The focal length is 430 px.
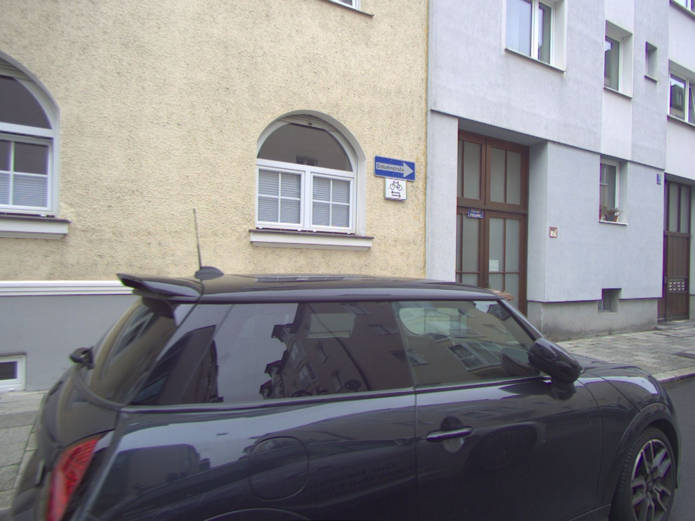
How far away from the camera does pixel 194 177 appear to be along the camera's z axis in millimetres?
5094

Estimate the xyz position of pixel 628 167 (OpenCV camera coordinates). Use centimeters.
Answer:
(652, -207, 1015)

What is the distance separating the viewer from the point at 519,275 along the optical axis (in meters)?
8.87

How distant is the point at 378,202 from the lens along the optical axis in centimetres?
653

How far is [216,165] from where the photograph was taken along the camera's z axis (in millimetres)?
5232

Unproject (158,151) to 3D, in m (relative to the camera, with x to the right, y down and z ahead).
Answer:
(-2.17, -1.20, 4.85)

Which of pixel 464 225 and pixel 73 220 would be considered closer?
pixel 73 220

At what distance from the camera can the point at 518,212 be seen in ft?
28.9

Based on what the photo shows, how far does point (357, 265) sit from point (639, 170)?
823 centimetres

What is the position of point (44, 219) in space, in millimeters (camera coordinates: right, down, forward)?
(-3063, -395, 4236)

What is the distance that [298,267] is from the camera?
5818mm

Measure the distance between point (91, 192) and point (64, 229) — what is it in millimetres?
464

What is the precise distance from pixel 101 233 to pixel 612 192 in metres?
10.6

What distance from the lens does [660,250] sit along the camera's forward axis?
1185cm

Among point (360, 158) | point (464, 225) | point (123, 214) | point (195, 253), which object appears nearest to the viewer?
point (123, 214)

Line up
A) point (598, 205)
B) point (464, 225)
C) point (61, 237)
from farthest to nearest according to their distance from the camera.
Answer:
point (598, 205) > point (464, 225) > point (61, 237)

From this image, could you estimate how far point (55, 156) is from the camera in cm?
438

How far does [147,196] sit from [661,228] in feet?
42.3

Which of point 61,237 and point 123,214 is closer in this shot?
point 61,237

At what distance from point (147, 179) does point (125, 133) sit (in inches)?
20.4

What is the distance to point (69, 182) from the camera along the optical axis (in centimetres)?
440

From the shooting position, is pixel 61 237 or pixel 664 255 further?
pixel 664 255

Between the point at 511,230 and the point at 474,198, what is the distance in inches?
53.7
